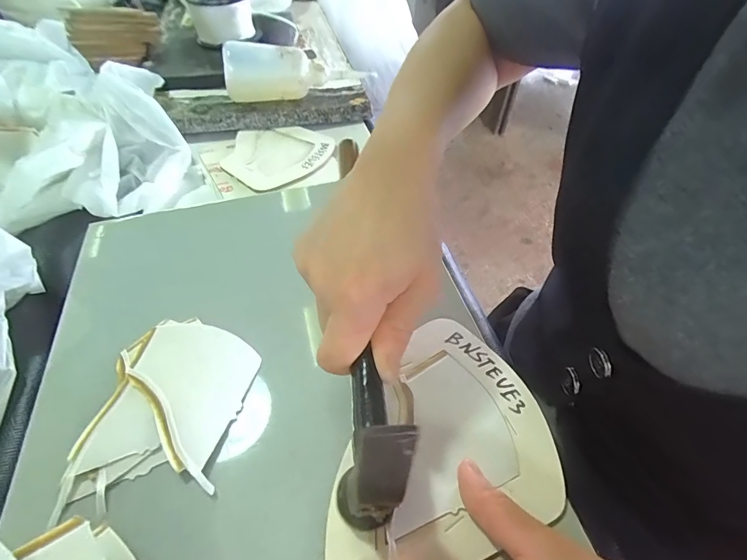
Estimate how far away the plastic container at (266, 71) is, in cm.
50.0
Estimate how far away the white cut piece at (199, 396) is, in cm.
26.0
